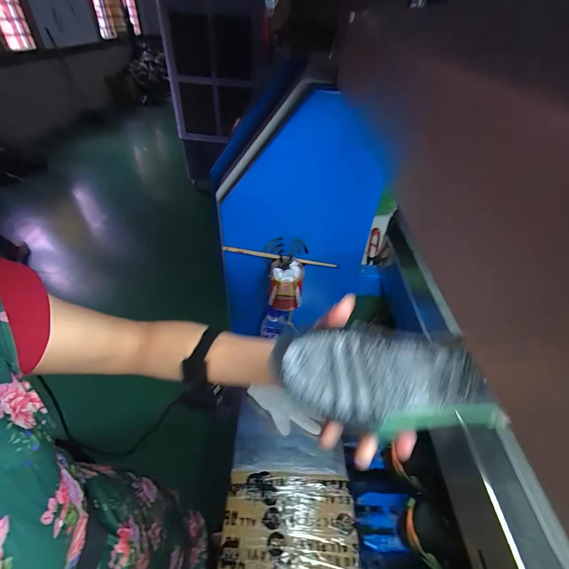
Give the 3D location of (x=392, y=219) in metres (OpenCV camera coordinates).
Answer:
(0.206, -0.125, 0.573)

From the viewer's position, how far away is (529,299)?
0.46 metres

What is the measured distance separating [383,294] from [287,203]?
286 millimetres

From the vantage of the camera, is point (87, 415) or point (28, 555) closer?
point (28, 555)

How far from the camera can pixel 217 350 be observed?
1.271 feet

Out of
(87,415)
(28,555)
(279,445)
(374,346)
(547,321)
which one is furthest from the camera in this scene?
(279,445)

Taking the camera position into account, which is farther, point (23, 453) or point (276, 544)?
point (276, 544)

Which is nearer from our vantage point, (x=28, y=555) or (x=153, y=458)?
(x=28, y=555)

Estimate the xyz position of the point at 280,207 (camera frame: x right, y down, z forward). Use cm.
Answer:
(-0.8, -16.1, 62.5)

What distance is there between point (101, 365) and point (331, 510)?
0.51 m

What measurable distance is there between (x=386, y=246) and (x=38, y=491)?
60.2cm

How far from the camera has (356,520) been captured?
59.7 cm

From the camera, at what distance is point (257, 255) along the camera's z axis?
0.60 meters

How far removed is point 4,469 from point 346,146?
53.7 cm

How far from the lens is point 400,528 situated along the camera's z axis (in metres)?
0.58

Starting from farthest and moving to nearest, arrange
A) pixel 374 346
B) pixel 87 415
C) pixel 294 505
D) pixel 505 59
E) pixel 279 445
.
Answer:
1. pixel 279 445
2. pixel 294 505
3. pixel 87 415
4. pixel 505 59
5. pixel 374 346

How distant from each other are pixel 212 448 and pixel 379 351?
0.71m

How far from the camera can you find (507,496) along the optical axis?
283 mm

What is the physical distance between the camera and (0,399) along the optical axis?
0.683 feet

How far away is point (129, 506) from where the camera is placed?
1.323 ft

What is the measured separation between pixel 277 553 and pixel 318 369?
1.496 ft

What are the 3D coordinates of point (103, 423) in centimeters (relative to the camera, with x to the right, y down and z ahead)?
(-30.3, 23.3, 51.3)

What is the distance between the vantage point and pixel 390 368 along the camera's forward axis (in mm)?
285
